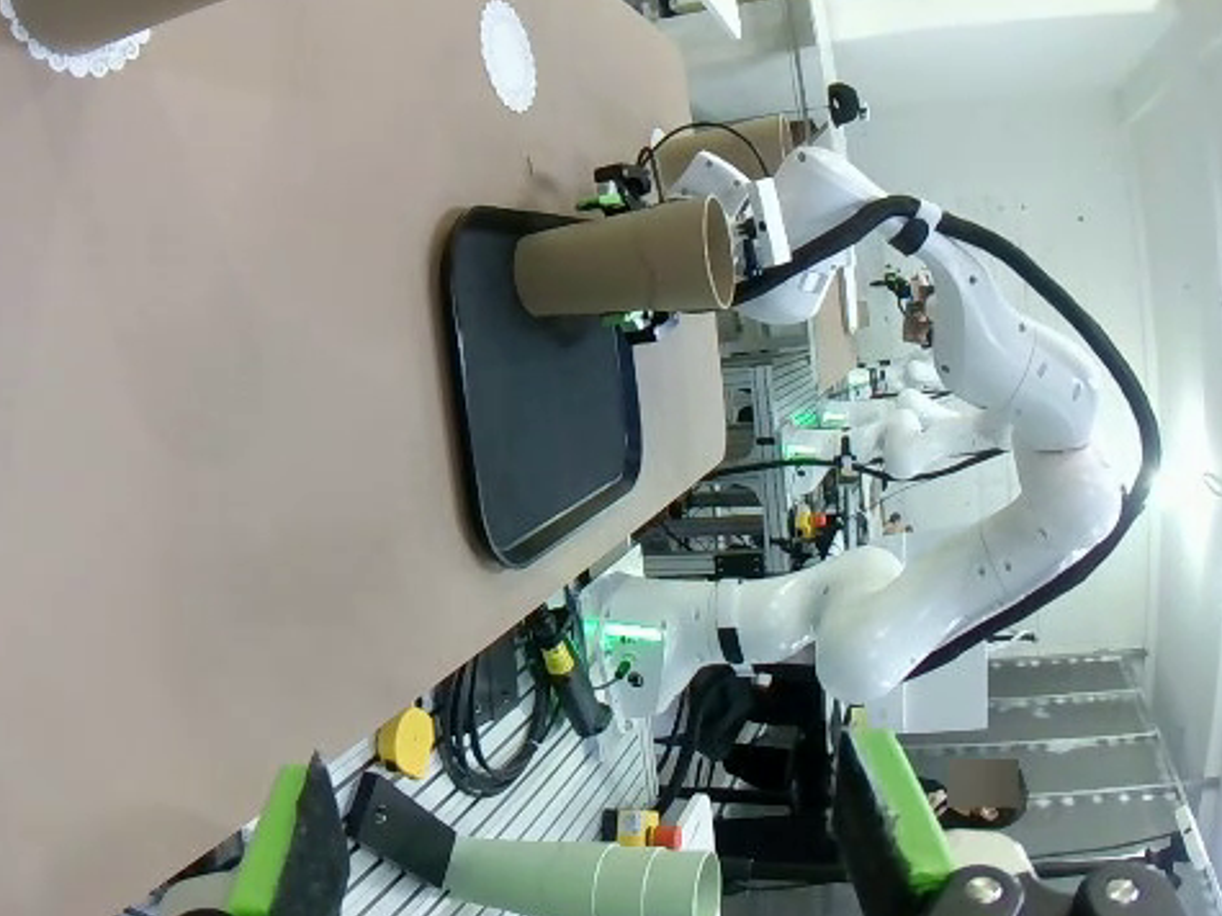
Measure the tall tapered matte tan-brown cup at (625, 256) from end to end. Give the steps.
True size ~ 16.7 cm
Edges: (515, 260), (730, 253)
Size in the image = sqrt((730 - 515)**2 + (260 - 253)**2) = 215 px
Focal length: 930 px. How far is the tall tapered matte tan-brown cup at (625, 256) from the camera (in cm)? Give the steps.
Distance from the camera = focal length * true size / size in the image = 930 * 16.7 / 215 = 72.2 cm
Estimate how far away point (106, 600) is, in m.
0.35
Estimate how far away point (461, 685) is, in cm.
85.8
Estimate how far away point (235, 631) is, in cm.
42.1
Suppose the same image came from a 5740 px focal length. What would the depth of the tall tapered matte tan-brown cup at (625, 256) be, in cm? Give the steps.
Distance from the camera = focal length * true size / size in the image = 5740 * 16.7 / 215 = 445.9 cm
